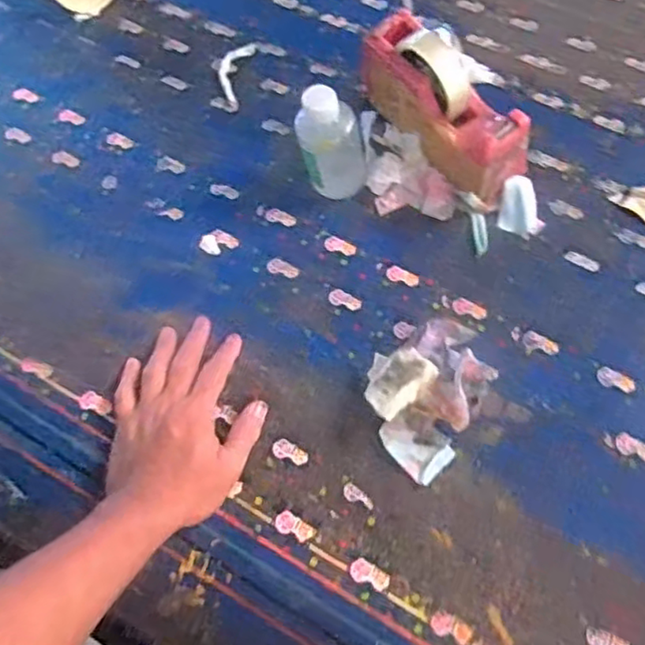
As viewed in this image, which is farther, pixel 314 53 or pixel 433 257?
pixel 314 53

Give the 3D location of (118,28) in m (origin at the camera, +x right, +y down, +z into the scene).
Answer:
(-0.265, -0.398, 0.880)

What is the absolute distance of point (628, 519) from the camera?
51.2 cm

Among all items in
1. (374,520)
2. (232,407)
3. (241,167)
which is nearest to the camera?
(374,520)

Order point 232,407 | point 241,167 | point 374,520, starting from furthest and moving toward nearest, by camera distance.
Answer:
point 241,167, point 232,407, point 374,520

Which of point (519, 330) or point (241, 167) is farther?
point (241, 167)

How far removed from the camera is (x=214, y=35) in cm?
83.0

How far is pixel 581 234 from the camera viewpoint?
0.624m

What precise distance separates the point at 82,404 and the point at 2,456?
8.0cm

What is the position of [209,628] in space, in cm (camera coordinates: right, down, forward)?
(-8.6, 25.0, 56.0)

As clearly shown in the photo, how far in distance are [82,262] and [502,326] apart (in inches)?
17.59

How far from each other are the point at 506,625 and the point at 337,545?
15.2 cm

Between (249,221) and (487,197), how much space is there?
0.260 metres

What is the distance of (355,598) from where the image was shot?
53.6 centimetres

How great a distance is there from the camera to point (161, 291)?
0.683 m

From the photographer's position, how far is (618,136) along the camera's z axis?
65.8 centimetres

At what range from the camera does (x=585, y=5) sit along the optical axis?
2.473 feet

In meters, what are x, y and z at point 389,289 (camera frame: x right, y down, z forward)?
(0.072, -0.035, 0.641)

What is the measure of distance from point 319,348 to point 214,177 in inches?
9.97

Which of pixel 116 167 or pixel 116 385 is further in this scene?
pixel 116 167

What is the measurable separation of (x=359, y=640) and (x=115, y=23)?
81.2 cm

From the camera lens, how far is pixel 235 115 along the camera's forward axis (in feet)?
2.541

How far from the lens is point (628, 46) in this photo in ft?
2.356
